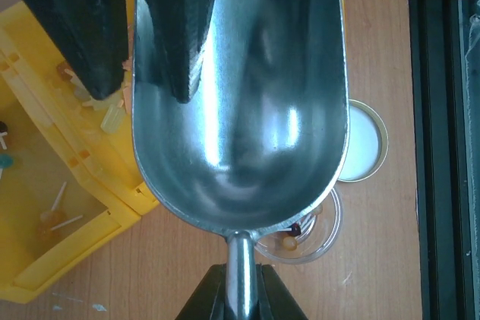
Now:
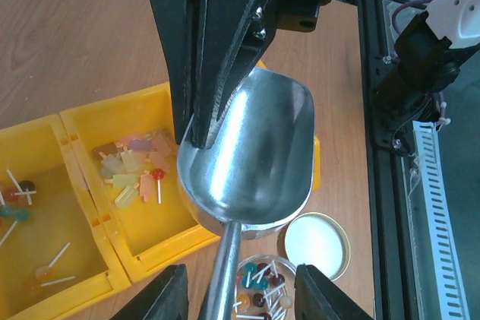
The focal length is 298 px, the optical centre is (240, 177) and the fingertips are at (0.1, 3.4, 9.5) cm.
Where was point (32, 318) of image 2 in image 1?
[52, 262]
